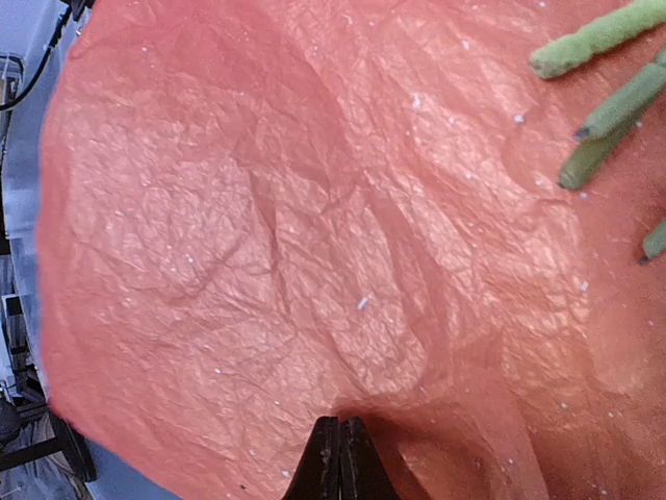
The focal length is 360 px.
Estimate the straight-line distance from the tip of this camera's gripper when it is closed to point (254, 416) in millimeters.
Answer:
36

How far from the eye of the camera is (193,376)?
0.13 meters

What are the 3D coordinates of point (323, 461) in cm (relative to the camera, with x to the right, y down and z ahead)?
(-0.3, 4.7, 6.9)

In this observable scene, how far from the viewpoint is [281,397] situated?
10.7 cm

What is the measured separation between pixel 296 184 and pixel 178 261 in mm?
59

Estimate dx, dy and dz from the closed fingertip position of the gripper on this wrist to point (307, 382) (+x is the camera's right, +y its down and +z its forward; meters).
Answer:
(-0.010, -0.012, 0.008)

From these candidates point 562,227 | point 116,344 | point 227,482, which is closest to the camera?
point 562,227

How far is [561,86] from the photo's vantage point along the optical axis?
61 millimetres

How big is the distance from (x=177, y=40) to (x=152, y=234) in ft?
0.27

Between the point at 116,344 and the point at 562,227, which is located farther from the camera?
the point at 116,344

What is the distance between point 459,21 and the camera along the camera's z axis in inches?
2.80

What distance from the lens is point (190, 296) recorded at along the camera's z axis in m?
0.12

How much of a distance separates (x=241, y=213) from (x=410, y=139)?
57 mm

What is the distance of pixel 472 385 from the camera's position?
0.08m

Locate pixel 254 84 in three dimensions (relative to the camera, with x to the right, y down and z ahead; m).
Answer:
(-0.026, -0.052, 0.104)

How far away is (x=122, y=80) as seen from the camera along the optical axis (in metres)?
0.14

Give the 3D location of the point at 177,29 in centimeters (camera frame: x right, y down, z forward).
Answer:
(-6.6, -9.2, 12.0)

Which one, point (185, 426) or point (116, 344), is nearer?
point (185, 426)

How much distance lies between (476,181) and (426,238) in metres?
0.02

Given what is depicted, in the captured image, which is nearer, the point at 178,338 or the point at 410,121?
the point at 410,121

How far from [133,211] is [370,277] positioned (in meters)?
0.11

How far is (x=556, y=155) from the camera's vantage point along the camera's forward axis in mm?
64

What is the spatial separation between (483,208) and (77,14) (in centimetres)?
34.8

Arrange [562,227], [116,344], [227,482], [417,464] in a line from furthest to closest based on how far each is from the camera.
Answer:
[116,344], [227,482], [417,464], [562,227]

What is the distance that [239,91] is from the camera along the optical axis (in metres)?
0.11

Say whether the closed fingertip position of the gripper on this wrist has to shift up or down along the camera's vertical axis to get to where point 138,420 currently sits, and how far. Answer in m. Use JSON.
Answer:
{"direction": "down", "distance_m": 0.039}

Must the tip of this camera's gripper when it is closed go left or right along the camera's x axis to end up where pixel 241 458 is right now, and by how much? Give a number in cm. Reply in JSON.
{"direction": "left", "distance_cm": 3.8}
